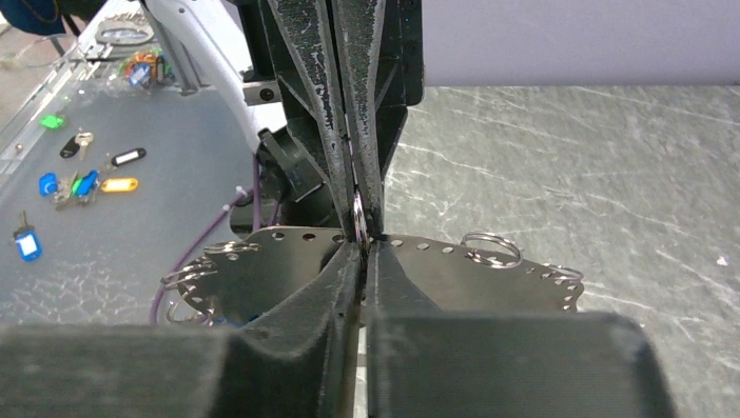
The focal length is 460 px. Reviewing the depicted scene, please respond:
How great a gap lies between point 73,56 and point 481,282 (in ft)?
3.234

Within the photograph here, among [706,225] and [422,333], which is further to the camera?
[706,225]

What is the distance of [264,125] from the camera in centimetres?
46.0

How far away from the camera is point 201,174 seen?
64.5 centimetres

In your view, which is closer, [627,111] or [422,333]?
[422,333]

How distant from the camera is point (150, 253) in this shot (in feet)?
1.867

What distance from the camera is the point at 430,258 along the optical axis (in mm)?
146

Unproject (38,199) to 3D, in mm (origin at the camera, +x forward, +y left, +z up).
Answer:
(644, 458, 13)

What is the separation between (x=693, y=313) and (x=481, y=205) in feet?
0.831

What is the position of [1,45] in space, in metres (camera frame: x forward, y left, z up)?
(2.232, 1.780, 0.791)

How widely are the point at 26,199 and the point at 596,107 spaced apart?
831 millimetres

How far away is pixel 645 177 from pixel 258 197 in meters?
0.490

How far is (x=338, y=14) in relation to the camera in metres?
0.141

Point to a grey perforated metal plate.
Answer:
(523, 281)

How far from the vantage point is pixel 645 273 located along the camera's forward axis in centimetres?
49.9

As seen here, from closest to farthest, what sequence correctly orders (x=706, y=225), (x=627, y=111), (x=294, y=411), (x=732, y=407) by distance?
(x=294, y=411)
(x=732, y=407)
(x=706, y=225)
(x=627, y=111)

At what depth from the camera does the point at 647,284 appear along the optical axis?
1.608 ft

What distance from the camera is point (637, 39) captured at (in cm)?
67.1
